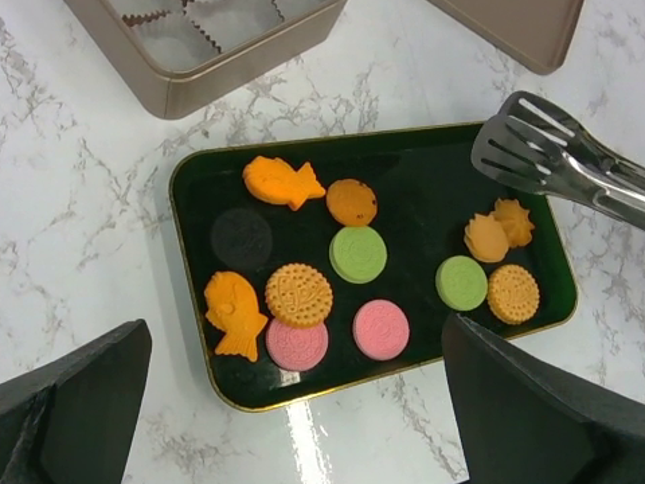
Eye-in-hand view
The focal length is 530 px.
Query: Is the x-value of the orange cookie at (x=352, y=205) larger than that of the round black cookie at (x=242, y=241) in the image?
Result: yes
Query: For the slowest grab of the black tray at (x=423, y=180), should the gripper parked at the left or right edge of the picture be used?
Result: left
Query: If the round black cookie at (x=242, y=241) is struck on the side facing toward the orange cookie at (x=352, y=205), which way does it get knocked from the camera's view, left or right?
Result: left
